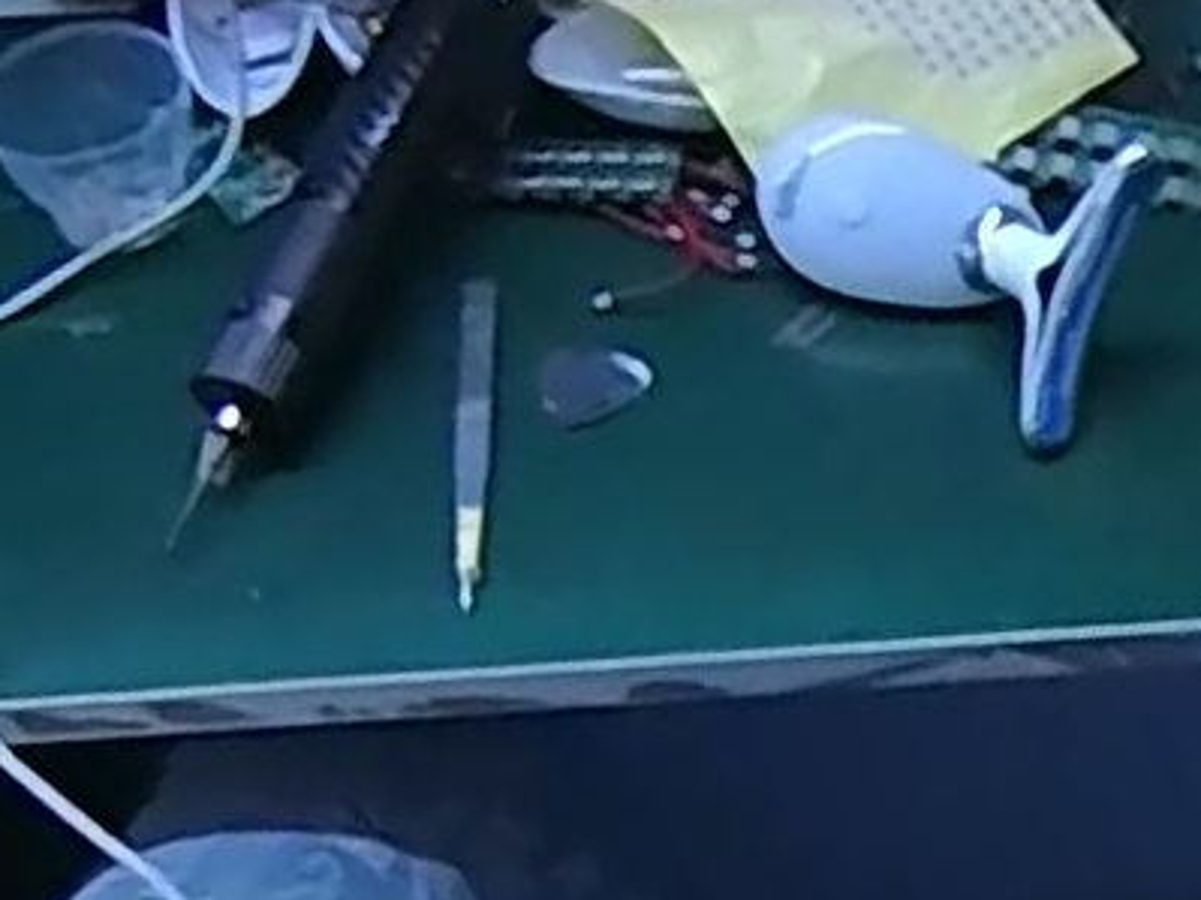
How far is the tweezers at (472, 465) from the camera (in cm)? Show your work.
Edge pixels: (479, 278), (466, 611)
True size across the line of sight ≈ 9.6 cm
Size in the image = √((479 - 466)² + (611 - 278)²) = 333 px
Focal length ≈ 1950 px
Depth = focal length × true size / size in the image = 1950 × 9.6 / 333 = 56.2 cm
